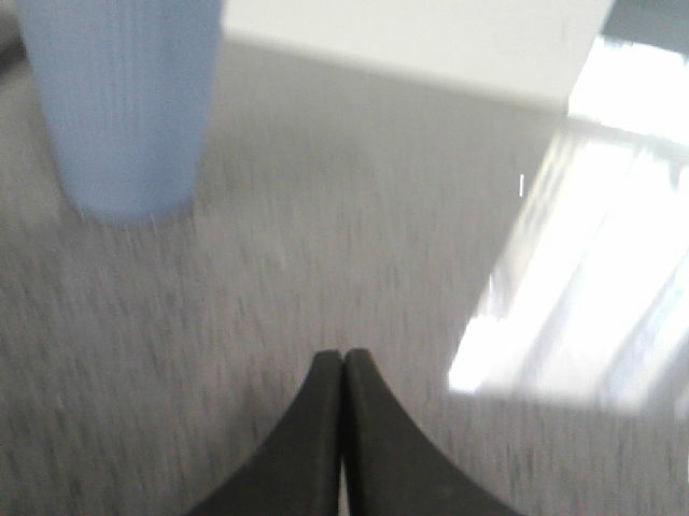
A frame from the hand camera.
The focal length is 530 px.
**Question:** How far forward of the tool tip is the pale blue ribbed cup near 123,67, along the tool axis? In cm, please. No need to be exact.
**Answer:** 10 centimetres

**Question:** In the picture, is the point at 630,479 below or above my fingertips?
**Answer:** Below

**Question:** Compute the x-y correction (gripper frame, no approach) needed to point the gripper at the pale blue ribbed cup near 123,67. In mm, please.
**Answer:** Left: 78 millimetres, up: 65 millimetres

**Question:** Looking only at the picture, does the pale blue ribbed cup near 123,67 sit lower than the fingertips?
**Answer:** No

